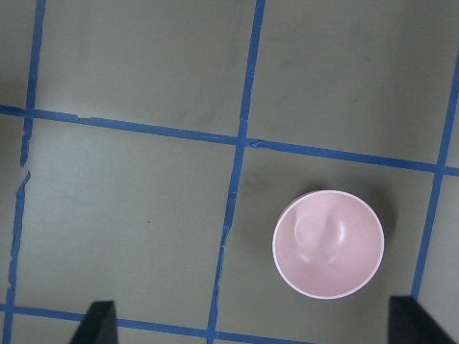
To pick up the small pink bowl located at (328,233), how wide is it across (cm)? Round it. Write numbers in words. twelve centimetres
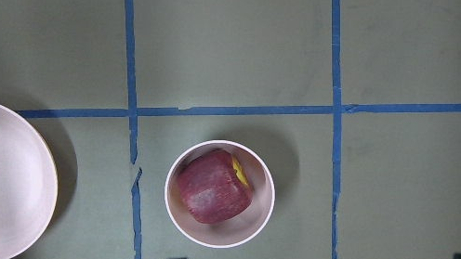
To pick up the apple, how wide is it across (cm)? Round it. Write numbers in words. seven centimetres
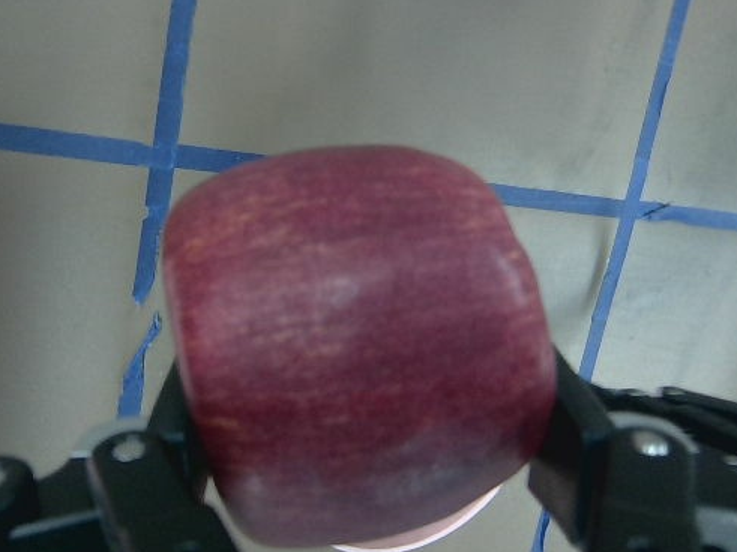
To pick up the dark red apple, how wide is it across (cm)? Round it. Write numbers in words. seven centimetres
